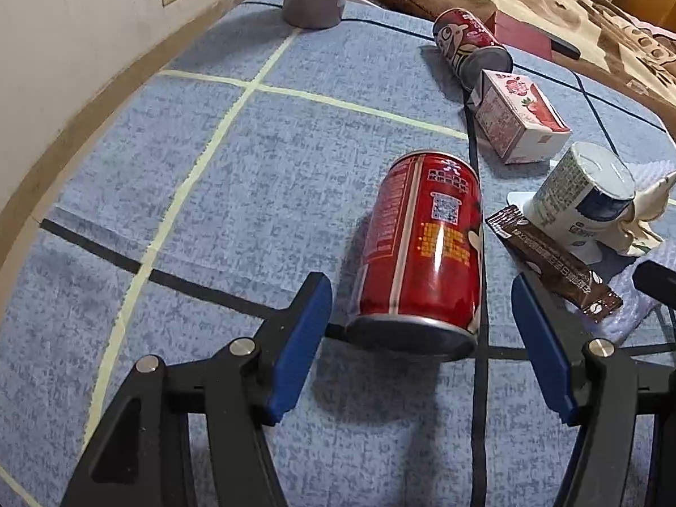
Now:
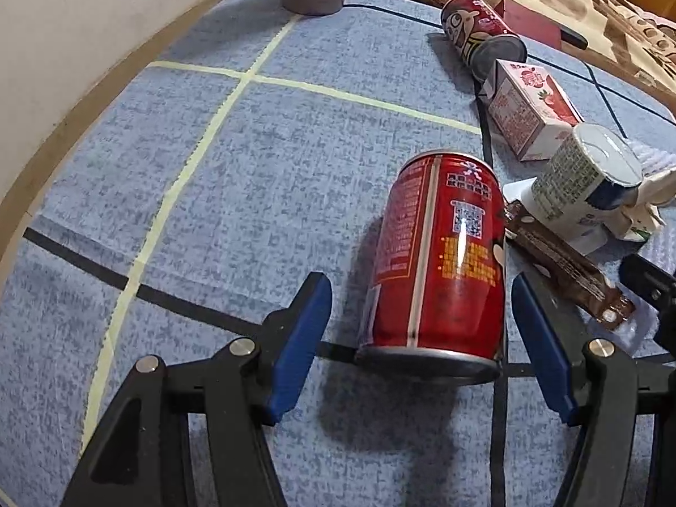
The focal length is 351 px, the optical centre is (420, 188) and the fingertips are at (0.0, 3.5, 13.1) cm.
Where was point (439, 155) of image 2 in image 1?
[423, 154]
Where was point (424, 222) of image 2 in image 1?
[406, 210]
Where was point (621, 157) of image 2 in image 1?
[613, 170]
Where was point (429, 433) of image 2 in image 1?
[414, 408]
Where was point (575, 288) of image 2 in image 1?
[565, 283]
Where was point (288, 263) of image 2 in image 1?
[287, 251]
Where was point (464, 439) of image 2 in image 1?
[446, 415]
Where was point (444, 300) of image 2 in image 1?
[422, 276]
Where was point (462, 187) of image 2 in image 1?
[441, 181]
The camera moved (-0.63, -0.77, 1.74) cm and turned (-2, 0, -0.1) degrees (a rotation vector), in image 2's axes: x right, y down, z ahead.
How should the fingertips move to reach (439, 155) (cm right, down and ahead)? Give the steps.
Match in image 1: (423, 154)
Lens distortion: small
Without the rotation = (423, 154) rotated by (2, 0, 0.1) degrees = (423, 142)
Parallax in x = 423 − 439 = -16 px
Pixels from centre = 423 − 420 = 3 px
Depth = (focal length × move right − pixels from centre × move ahead) / parallax = (351 × (-0.63) − 3 × 1.74) / (-16) = (-221.13 − 5.22) / (-16) = -226.35 / (-16) = 14.1 cm
Right of the camera = (x − centre x) × depth / focal length = (439 − 420) × 14.1 / 351 = 0.8 cm
Down from the camera = (y − centre y) × depth / focal length = (155 − 188) × 14.1 / 351 = -1.3 cm
Offset = (right, down, depth) − fingertips = (0.8, -1.3, 14.1) − (0.0, 3.5, 13.1) = (0.8, -4.8, 1.0) cm
Between the fingers? no
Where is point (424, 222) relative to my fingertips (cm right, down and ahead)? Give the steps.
Match in image 1: (406, 210)
Lens distortion: small
Without the rotation = (406, 210) rotated by (2, 0, 0.1) degrees = (406, 198)
Parallax in y = 198 − 222 = -24 px
Pixels from centre = 198 − 188 = 10 px
Depth = (focal length × move down − pixels from centre × move ahead) / parallax = (351 × (-0.77) − 10 × 1.74) / (-24) = (-270.27 − 17.4) / (-24) = -287.67 / (-24) = 12.0 cm
Right of the camera = (x − centre x) × depth / focal length = (424 − 420) × 12.0 / 351 = 0.1 cm
Down from the camera = (y − centre y) × depth / focal length = (222 − 188) × 12.0 / 351 = 1.2 cm
Offset = (right, down, depth) − fingertips = (0.1, 1.2, 12.0) − (0.0, 3.5, 13.1) = (0.1, -2.3, -1.1) cm
Between the fingers? no
